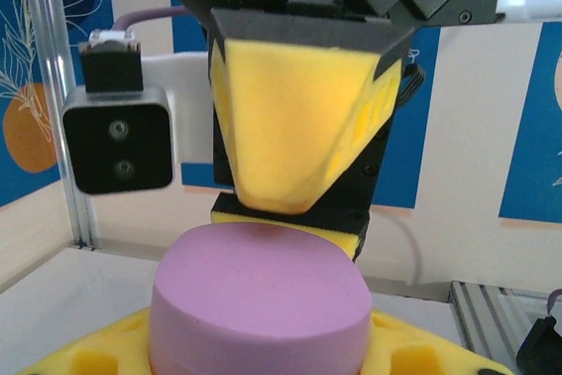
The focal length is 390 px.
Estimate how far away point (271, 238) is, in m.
0.086
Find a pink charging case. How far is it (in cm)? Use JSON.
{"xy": [262, 306], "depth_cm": 6.1}
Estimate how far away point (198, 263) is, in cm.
7.3
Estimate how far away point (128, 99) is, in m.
0.151
